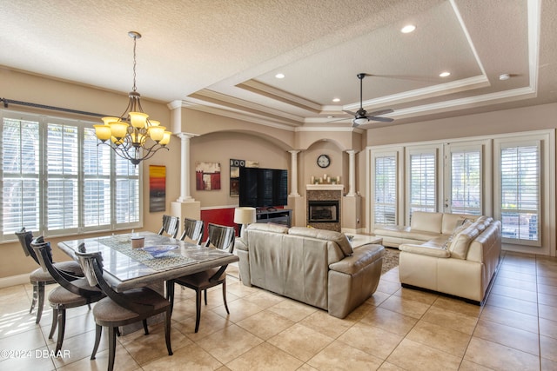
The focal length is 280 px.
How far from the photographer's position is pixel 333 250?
3.01 meters

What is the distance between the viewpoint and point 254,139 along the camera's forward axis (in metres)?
7.42

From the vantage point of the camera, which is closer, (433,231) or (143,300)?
(143,300)

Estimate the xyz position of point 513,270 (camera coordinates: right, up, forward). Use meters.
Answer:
(3.85, -1.39, 4.61)

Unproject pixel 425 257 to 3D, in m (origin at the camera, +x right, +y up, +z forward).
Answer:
(1.94, -0.95, 3.73)

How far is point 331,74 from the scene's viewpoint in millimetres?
4707

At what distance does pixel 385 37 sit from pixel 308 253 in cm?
280

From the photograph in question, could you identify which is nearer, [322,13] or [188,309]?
[322,13]

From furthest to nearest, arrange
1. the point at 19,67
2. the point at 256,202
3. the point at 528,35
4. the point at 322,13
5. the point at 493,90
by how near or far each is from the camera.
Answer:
the point at 256,202 → the point at 493,90 → the point at 19,67 → the point at 528,35 → the point at 322,13

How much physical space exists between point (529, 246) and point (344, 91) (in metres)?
4.86

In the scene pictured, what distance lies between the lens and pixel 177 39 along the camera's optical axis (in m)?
3.10

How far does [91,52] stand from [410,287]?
16.7 feet

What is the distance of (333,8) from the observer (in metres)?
2.55

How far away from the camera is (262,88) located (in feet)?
17.5

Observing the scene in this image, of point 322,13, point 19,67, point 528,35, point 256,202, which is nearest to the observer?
point 322,13

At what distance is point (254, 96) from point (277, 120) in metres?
1.59

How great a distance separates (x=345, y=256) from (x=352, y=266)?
18 cm

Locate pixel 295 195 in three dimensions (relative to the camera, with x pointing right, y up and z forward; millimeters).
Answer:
(482, -272, 8008)

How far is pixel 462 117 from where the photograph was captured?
6434mm

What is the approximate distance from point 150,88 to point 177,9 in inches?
95.5

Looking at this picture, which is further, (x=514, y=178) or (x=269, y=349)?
(x=514, y=178)

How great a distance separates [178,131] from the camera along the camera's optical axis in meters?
5.39

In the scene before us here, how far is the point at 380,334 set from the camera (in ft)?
8.88
